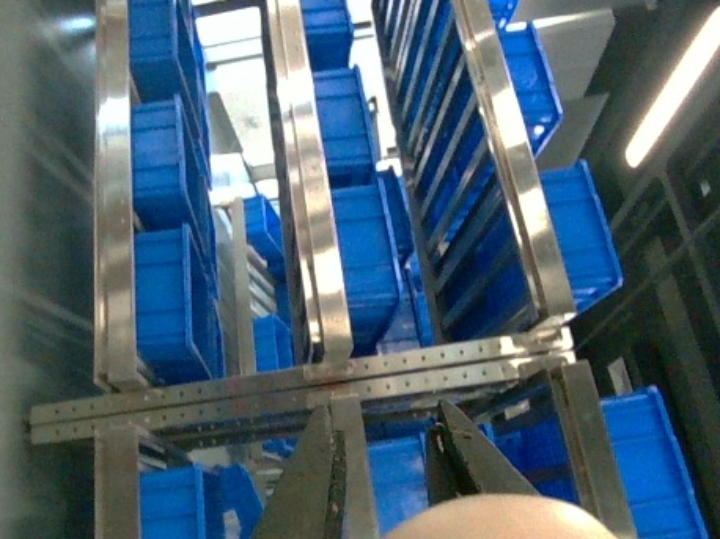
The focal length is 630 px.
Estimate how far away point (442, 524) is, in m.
0.071
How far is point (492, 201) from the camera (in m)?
1.795
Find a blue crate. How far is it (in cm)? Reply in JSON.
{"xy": [341, 106], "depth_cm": 183.8}
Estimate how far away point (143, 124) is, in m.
1.851
